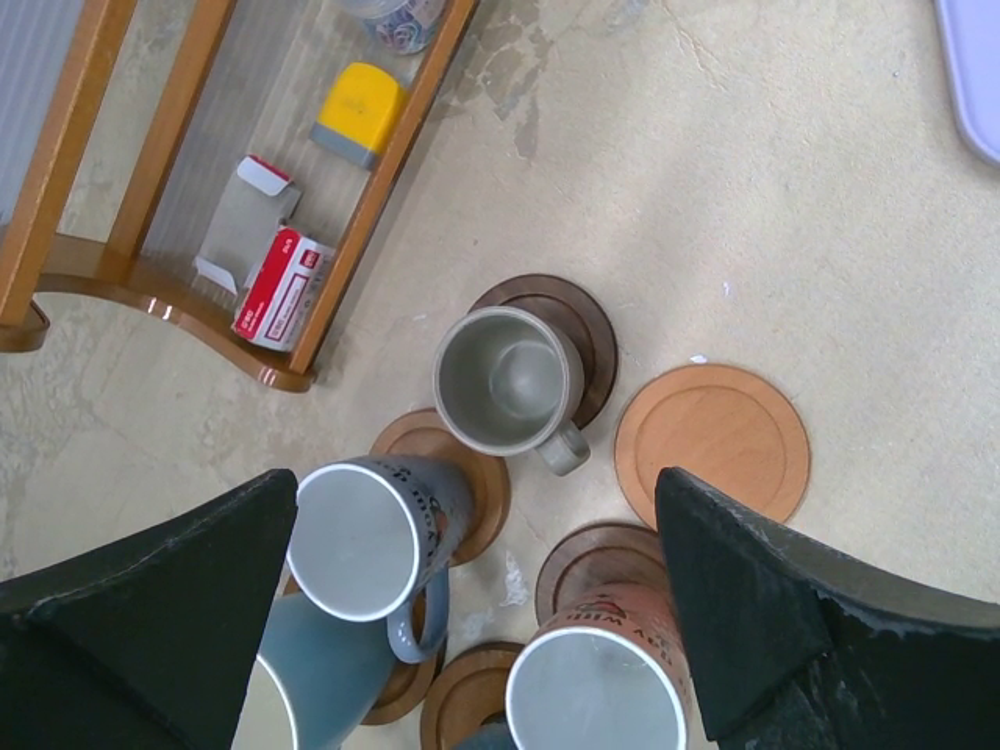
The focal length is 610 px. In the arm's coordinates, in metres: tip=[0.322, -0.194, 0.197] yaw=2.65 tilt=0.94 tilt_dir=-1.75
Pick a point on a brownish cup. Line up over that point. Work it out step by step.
Brownish cup: pixel (600, 688)
Going straight down, the gripper lands at: (619, 442)
Offset right in the image ~ 0.005 m, ignoring height (the point only appears left of the landing spot because of the viewpoint)
Offset up in the image ~ -0.097 m
Image right, in the arm's axes = (cos(yaw), sin(yaw)) = (cos(2.65), sin(2.65)) = (-0.882, 0.472)
Image up, in the arm's axes = (-sin(yaw), cos(yaw)) = (-0.472, -0.882)
Move = offset right * image right + offset up * image up = 0.005 * (-0.882, 0.472) + (-0.097) * (-0.472, -0.882) = (0.041, 0.088) m
New position = tip + move = (0.322, -0.194) + (0.041, 0.088) = (0.363, -0.106) m
Distance to move = sqrt(0.041**2 + 0.088**2) = 0.097 m
Already lined up (within 0.02 m)? 0.097 >= 0.02, so no
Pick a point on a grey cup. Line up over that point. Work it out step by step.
Grey cup: pixel (510, 375)
Going straight down, the gripper lands at: (619, 442)
Offset right in the image ~ -0.058 m
Offset up in the image ~ 0.035 m
Image right, in the arm's axes = (cos(yaw), sin(yaw)) = (cos(2.65), sin(2.65)) = (-0.882, 0.472)
Image up, in the arm's axes = (-sin(yaw), cos(yaw)) = (-0.472, -0.882)
Move = offset right * image right + offset up * image up = -0.058 * (-0.882, 0.472) + 0.035 * (-0.472, -0.882) = (0.035, -0.058) m
New position = tip + move = (0.322, -0.194) + (0.035, -0.058) = (0.357, -0.252) m
Distance to move = sqrt(0.035**2 + (-0.058)**2) = 0.068 m
Already lined up (within 0.02 m)? 0.068 >= 0.02, so no
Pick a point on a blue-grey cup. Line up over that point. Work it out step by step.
Blue-grey cup: pixel (367, 532)
Going straight down, the gripper lands at: (619, 442)
Offset right in the image ~ -0.096 m
Offset up in the image ~ -0.038 m
Image right, in the arm's axes = (cos(yaw), sin(yaw)) = (cos(2.65), sin(2.65)) = (-0.882, 0.472)
Image up, in the arm's axes = (-sin(yaw), cos(yaw)) = (-0.472, -0.882)
Move = offset right * image right + offset up * image up = -0.096 * (-0.882, 0.472) + (-0.038) * (-0.472, -0.882) = (0.103, -0.012) m
New position = tip + move = (0.322, -0.194) + (0.103, -0.012) = (0.425, -0.206) m
Distance to move = sqrt(0.103**2 + (-0.012)**2) = 0.104 m
Already lined up (within 0.02 m)? 0.104 >= 0.02, so no
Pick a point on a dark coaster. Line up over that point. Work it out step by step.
Dark coaster: pixel (586, 319)
Going straight down, the gripper lands at: (619, 442)
Offset right in the image ~ -0.016 m
Offset up in the image ~ 0.063 m
Image right, in the arm's axes = (cos(yaw), sin(yaw)) = (cos(2.65), sin(2.65)) = (-0.882, 0.472)
Image up, in the arm's axes = (-sin(yaw), cos(yaw)) = (-0.472, -0.882)
Move = offset right * image right + offset up * image up = -0.016 * (-0.882, 0.472) + 0.063 * (-0.472, -0.882) = (-0.016, -0.063) m
New position = tip + move = (0.322, -0.194) + (-0.016, -0.063) = (0.306, -0.257) m
Distance to move = sqrt((-0.016)**2 + (-0.063)**2) = 0.065 m
Already lined up (within 0.02 m)? 0.065 >= 0.02, so no
